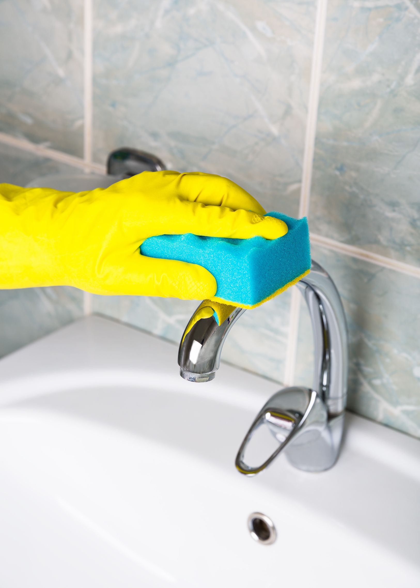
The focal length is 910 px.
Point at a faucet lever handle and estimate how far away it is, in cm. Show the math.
Location: (283, 422)
Opposite edges: (236, 466), (315, 391)
Span in the image = √((315 - 236)² + (466 - 391)²) = 109 px
Real span ≈ 7.2 cm
Distance from the camera = focal length · real span / span in the image = 910 · 7.2 / 109 = 60.1 cm
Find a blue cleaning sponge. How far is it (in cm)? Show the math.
Location: (242, 260)
Opposite edges: (141, 253), (309, 264)
Span in the image = √((309 - 141)² + (264 - 253)²) = 168 px
Real span ≈ 9.0 cm
Distance from the camera = focal length · real span / span in the image = 910 · 9.0 / 168 = 48.8 cm
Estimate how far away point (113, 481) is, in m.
0.696
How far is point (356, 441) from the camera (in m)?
0.666
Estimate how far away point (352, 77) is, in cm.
59.1
